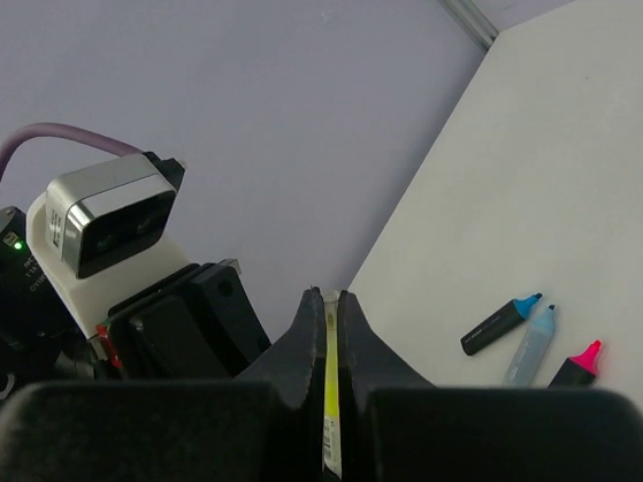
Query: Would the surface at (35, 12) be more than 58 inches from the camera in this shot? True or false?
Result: False.
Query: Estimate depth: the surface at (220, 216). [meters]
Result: 0.706 meters.
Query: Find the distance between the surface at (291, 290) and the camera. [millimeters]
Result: 764 millimeters.
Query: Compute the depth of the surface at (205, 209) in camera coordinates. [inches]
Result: 27.4 inches.
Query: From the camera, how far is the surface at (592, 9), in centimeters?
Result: 64.1 centimeters.
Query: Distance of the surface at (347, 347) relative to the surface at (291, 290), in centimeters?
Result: 67.3 centimeters.
